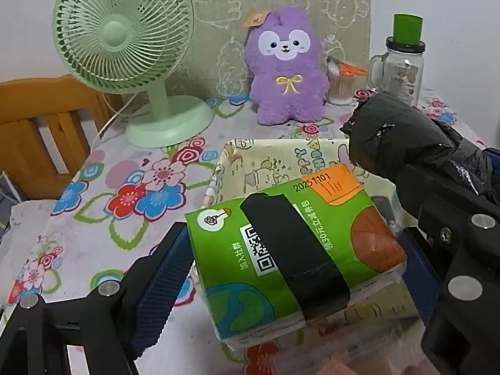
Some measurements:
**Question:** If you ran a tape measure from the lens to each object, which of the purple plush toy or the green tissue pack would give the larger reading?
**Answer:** the purple plush toy

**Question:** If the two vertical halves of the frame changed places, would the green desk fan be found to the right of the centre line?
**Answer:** yes

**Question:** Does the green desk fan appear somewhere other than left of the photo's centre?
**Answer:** no

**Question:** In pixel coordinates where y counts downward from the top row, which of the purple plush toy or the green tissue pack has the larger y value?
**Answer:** the green tissue pack

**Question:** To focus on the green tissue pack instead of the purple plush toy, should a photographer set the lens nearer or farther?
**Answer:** nearer

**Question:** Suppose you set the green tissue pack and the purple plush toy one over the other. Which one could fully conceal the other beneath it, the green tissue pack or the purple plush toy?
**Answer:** the purple plush toy

